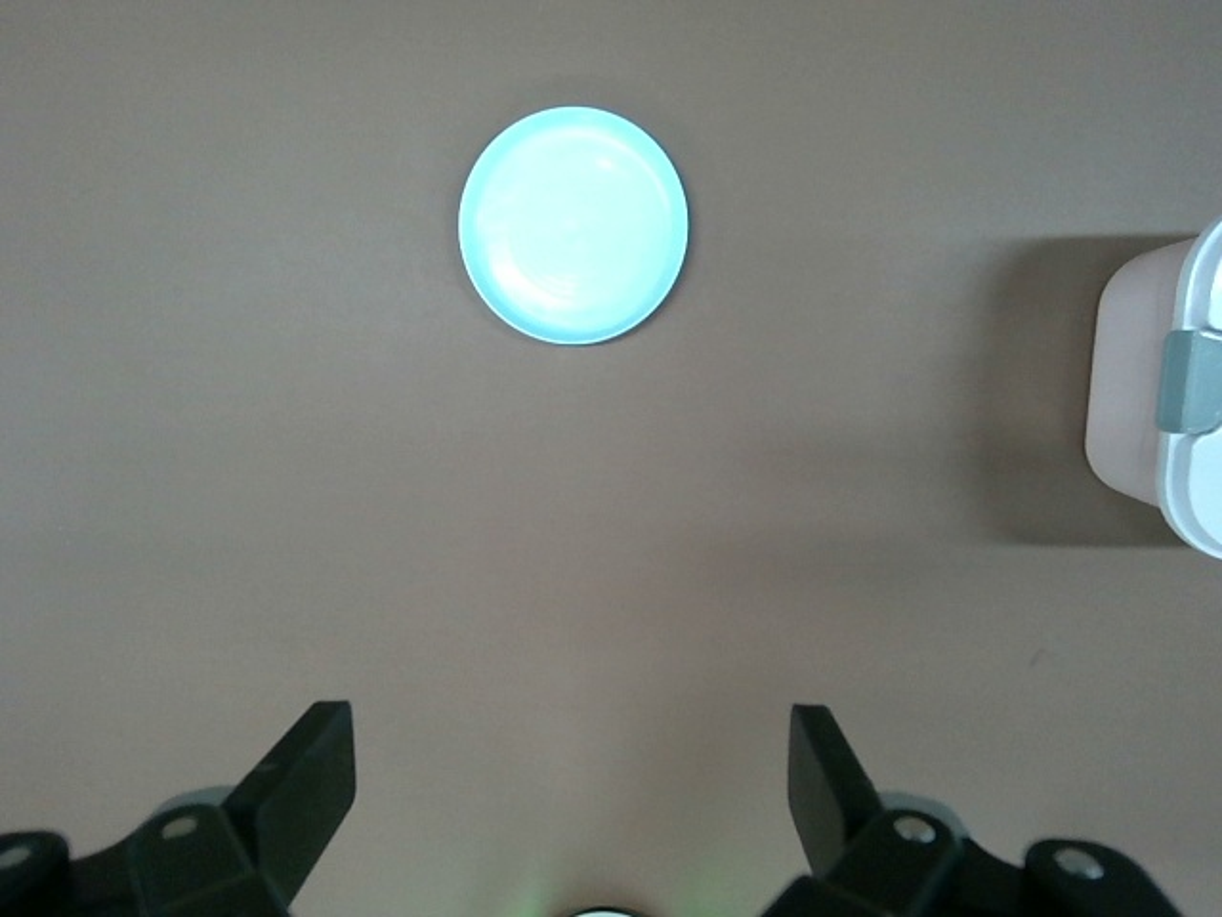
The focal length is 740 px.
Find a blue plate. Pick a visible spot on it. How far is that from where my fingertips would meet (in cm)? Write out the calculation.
Where the fingertips would meet: pixel (570, 746), depth ≈ 16.4 cm
Blue plate: pixel (575, 205), depth ≈ 60.3 cm
Forward = object depth − fingertip depth = 60.3 − 16.4 = 43.9 cm
Right of the fingertips ≈ -2.3 cm
Down from the fingertips ≈ -27.6 cm
Straight-line distance = √(forward² + right² + down²) = √(43.9² + (-2.3)² + (-27.6)²) = 51.9 cm
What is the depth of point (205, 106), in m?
0.608
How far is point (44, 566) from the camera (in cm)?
67.7
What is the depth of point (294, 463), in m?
0.652
